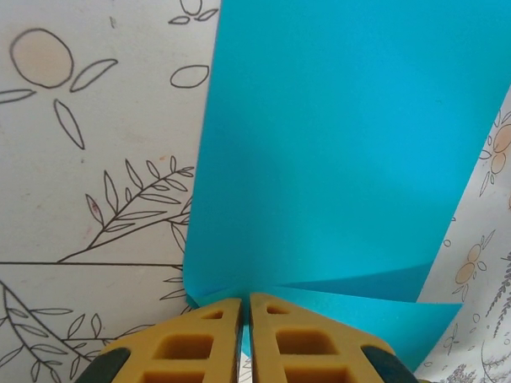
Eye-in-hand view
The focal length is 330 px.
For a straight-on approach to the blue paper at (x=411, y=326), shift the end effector 65 mm to the right and 32 mm down.
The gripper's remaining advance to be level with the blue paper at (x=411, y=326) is 24 mm.
